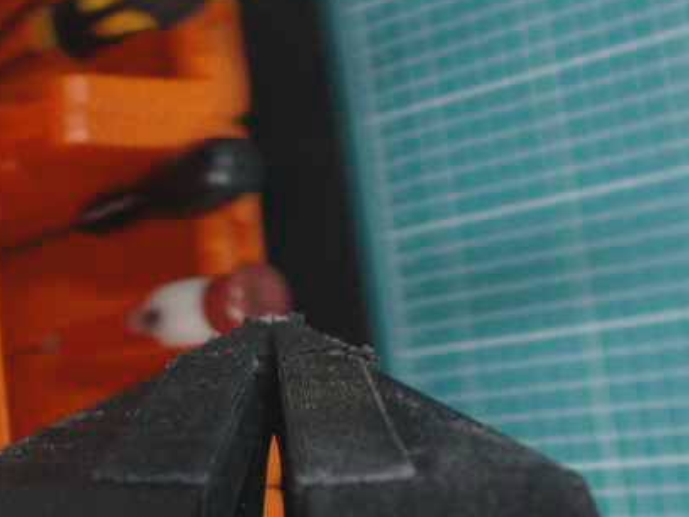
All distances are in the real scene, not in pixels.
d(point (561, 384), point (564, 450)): 2.5 centimeters
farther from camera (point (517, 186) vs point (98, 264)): Point (517, 186)
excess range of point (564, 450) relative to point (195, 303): 12.7 centimeters
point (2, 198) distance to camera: 31.2 centimeters
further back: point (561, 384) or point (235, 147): Point (561, 384)
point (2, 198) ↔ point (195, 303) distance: 7.5 centimeters
